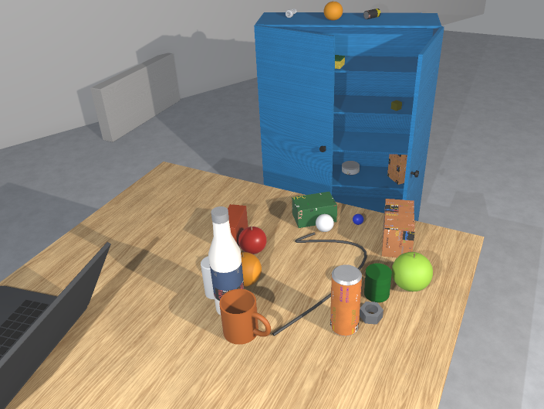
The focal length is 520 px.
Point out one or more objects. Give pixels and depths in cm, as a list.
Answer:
- box (398,227): 111.3 cm
- nut (369,316): 97.9 cm
- laptop (32,348): 82.8 cm
- can (345,299): 91.2 cm

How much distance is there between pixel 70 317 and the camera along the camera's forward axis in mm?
966

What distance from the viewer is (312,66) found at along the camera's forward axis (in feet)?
6.507

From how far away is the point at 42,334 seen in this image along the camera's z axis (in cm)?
83.4

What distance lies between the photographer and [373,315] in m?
0.979

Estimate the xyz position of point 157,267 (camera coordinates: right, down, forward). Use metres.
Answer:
(-0.252, 0.138, 1.156)

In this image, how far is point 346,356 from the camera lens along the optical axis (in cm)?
93.0

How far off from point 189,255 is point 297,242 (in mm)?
248

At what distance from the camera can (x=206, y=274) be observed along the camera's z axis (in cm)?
102.8

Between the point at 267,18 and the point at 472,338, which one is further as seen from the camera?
the point at 267,18

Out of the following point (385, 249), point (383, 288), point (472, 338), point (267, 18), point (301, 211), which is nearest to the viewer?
point (383, 288)

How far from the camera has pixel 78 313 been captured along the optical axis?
3.322ft

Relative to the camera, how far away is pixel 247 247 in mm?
1147

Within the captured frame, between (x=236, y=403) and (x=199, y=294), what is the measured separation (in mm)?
276

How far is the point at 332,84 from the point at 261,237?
1013 mm

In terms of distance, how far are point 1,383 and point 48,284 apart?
1.239 ft

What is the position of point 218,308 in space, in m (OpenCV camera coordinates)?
(-0.104, 0.201, 1.018)
